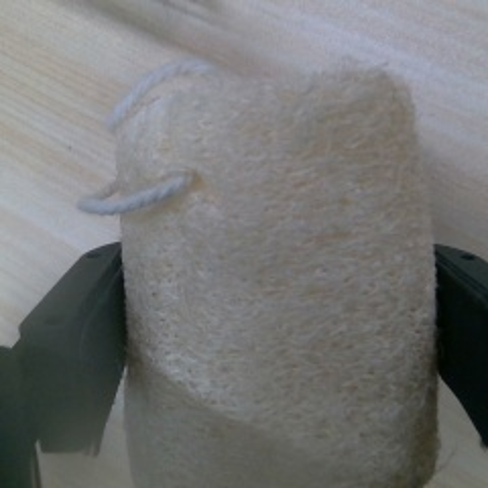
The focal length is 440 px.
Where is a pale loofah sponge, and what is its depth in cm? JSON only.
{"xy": [281, 391], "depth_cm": 7.3}
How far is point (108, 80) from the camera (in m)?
0.14
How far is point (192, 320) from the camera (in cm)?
7.4
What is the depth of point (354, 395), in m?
0.07
